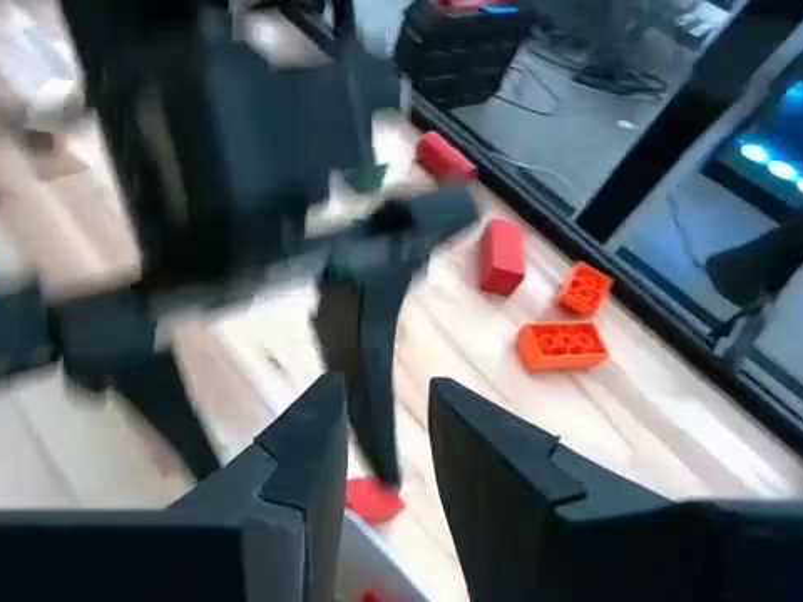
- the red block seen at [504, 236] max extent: 6.6 centimetres.
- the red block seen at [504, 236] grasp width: 3.7 centimetres.
